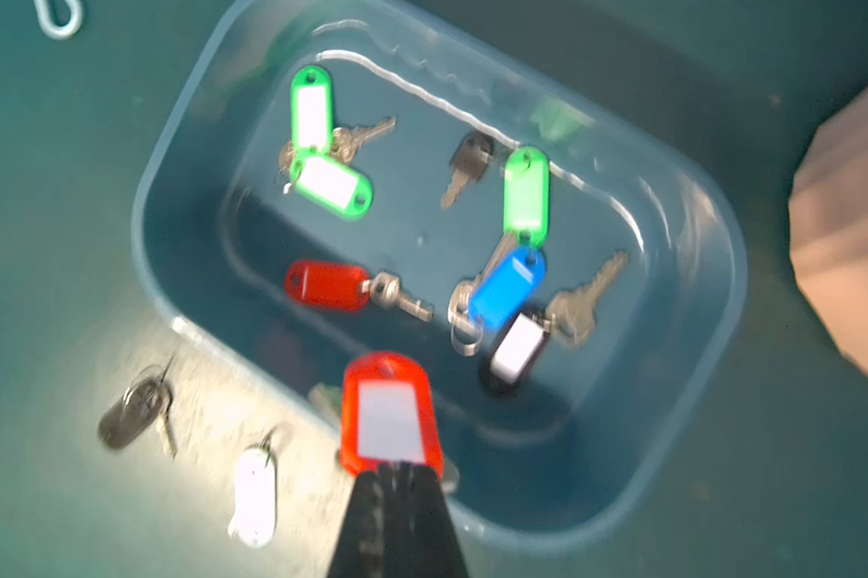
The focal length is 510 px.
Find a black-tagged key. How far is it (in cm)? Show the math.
Pixel: (471, 160)
Edge pixels: (443, 208), (485, 135)
Span in the image = √((485 - 443)² + (208 - 135)²) = 84 px
Actual span ≈ 4.3 cm
Distance = focal length × actual span / span in the image = 510 × 4.3 / 84 = 26.1 cm
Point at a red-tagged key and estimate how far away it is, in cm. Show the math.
Pixel: (330, 286)
Edge pixels: (285, 280), (369, 290)
Span in the image = √((369 - 285)² + (290 - 280)²) = 85 px
Actual span ≈ 4.9 cm
Distance = focal length × actual span / span in the image = 510 × 4.9 / 85 = 29.4 cm
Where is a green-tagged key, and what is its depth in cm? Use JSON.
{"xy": [526, 170], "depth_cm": 26.5}
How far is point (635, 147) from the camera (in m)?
0.209
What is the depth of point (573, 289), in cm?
26.8
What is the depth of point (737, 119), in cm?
26.0
